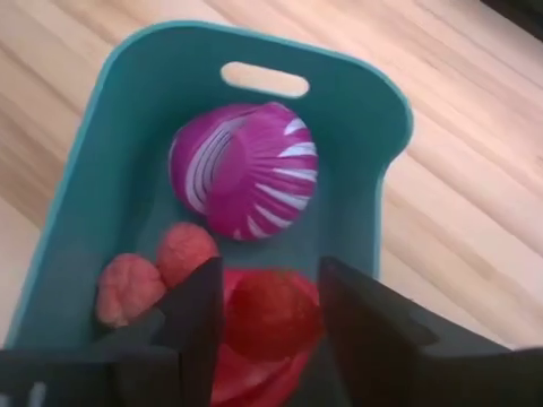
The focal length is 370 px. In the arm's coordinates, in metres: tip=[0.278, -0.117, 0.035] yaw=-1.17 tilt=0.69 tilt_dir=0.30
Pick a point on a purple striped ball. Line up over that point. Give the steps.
Purple striped ball: at (244, 170)
Spot straight below the gripper: (276, 267)
Error right in the picture ≈ -0.008 m
Error up in the picture ≈ 0.035 m
Picture right, in the arm's axes = (cos(yaw), sin(yaw)) = (cos(-1.17), sin(-1.17)) = (0.390, -0.921)
Picture up, in the arm's axes = (-sin(yaw), cos(yaw)) = (0.921, 0.390)
Move = error right · picture right + error up · picture up = -0.008 · (0.390, -0.921) + 0.035 · (0.921, 0.390) = (0.029, 0.021) m
Goal = tip + move = (0.278, -0.117) + (0.029, 0.021) = (0.307, -0.096) m
Length of the move = √(0.029² + 0.021²) = 0.036 m
Lined up before moving (within 0.02 m)? 0.036 ≥ 0.02, so no
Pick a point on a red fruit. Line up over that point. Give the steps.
Red fruit: at (270, 313)
Spot straight below the gripper: (276, 267)
Error right in the picture ≈ -0.004 m
Error up in the picture ≈ -0.014 m
Picture right, in the arm's axes = (cos(yaw), sin(yaw)) = (cos(-1.17), sin(-1.17)) = (0.390, -0.921)
Picture up, in the arm's axes = (-sin(yaw), cos(yaw)) = (0.921, 0.390)
Move = error right · picture right + error up · picture up = -0.004 · (0.390, -0.921) + (-0.014) · (0.921, 0.390) = (-0.014, -0.002) m
Goal = tip + move = (0.278, -0.117) + (-0.014, -0.002) = (0.264, -0.119) m
Length of the move = √((-0.014)² + (-0.002)²) = 0.014 m
Lined up before moving (within 0.02 m)? 0.014 < 0.02, so yes
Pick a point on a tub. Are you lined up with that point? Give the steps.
Tub: at (109, 170)
Spot straight below the gripper: (276, 267)
Error right in the picture ≈ -0.057 m
Error up in the picture ≈ 0.037 m
Picture right, in the arm's axes = (cos(yaw), sin(yaw)) = (cos(-1.17), sin(-1.17)) = (0.390, -0.921)
Picture up, in the arm's axes = (-sin(yaw), cos(yaw)) = (0.921, 0.390)
Move = error right · picture right + error up · picture up = -0.057 · (0.390, -0.921) + 0.037 · (0.921, 0.390) = (0.012, 0.067) m
Goal = tip + move = (0.278, -0.117) + (0.012, 0.067) = (0.290, -0.050) m
Length of the move = √(0.012² + 0.067²) = 0.068 m
Lined up (within 0.02 m)? 0.068 ≥ 0.02, so no
